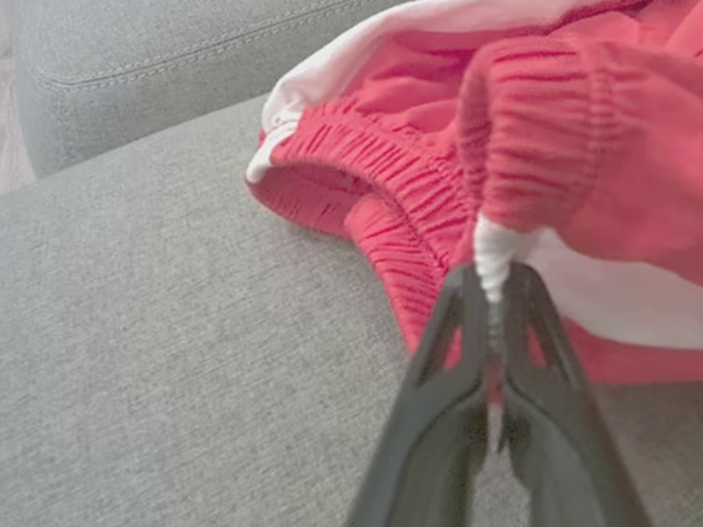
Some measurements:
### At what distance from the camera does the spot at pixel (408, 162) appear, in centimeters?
17.9 centimeters.

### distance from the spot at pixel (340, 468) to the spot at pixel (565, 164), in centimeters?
10.7 centimeters.

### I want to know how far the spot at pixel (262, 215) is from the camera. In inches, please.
9.7 inches.

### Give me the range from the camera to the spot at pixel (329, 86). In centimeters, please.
21.5 centimeters.

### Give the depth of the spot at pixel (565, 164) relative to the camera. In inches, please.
3.5 inches.

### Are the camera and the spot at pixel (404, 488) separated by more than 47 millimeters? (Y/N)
Y.

